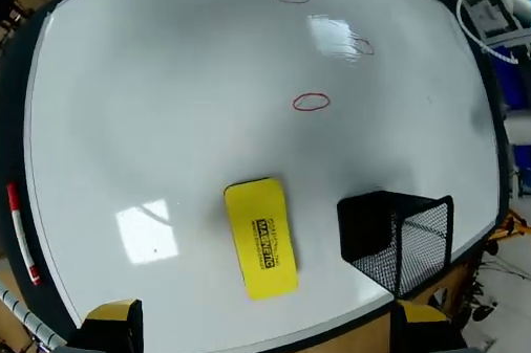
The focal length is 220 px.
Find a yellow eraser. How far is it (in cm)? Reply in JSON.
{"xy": [255, 203], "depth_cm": 18.3}
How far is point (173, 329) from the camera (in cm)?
21.2
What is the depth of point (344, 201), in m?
0.224
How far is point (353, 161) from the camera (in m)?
0.224
